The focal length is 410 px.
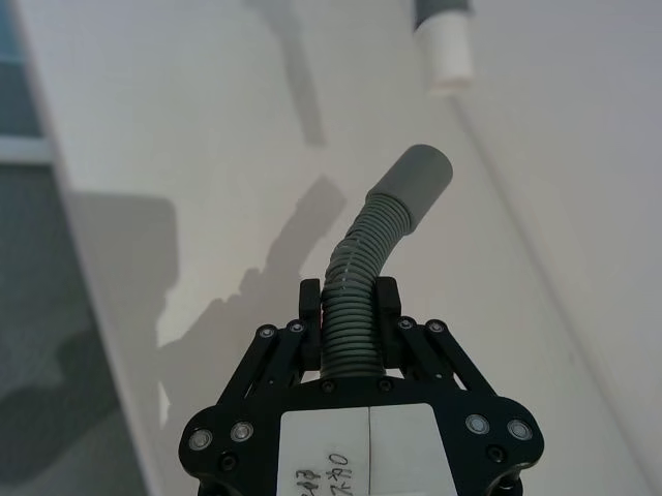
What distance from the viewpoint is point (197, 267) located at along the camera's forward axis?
0.207 meters

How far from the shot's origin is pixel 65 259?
2.523 ft

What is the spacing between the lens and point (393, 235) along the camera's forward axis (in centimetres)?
17.5

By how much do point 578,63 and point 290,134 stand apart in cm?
35.2

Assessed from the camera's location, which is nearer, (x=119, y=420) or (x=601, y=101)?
(x=601, y=101)

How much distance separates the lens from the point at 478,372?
0.132 metres

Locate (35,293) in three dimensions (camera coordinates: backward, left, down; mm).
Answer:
(-731, 540, 84)

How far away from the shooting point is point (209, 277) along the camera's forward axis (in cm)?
20.9

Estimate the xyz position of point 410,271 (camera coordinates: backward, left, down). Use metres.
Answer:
(-0.297, -0.056, 0.017)

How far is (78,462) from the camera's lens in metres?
0.701

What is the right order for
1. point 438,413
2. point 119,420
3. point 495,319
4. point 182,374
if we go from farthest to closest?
point 119,420 → point 495,319 → point 182,374 → point 438,413

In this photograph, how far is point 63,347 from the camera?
28.73 inches

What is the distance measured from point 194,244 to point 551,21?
1.494 feet

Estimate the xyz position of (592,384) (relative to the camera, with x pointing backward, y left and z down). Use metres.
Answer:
(-0.387, -0.249, 0.132)

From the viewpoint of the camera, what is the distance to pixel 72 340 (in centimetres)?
74.2

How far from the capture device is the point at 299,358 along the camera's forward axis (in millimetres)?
147

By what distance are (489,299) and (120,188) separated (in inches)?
11.17

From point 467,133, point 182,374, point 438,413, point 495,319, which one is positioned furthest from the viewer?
point 467,133

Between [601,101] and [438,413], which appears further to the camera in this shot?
[601,101]

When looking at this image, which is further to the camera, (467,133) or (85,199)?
(467,133)

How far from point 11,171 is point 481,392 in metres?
0.930

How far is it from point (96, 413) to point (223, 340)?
27.48 inches

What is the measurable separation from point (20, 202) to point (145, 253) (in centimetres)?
75.1
